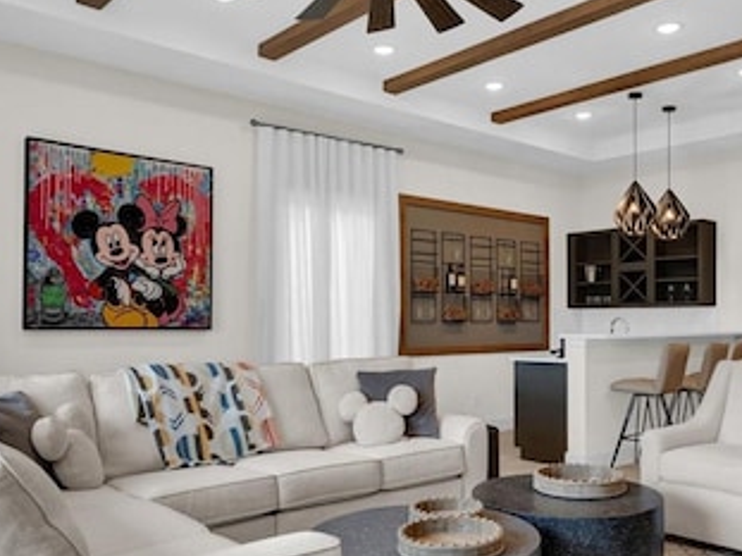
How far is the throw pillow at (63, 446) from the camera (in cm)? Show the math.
Endpoints: (47, 414), (89, 488)
Physical span ≈ 35.3 cm
Span in the image = sqrt((89 - 47)^2 + (488 - 414)^2) = 85 px
Focal length ≈ 760 px
Depth = focal length * physical span / span in the image = 760 * 35.3 / 85 = 315.6 cm
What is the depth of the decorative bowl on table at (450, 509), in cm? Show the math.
Endpoints: (407, 511), (482, 504)
Physical span ≈ 28.4 cm
Span in the image = sqrt((482 - 407)^2 + (511 - 504)^2) = 75 px
Depth = focal length * physical span / span in the image = 760 * 28.4 / 75 = 287.8 cm
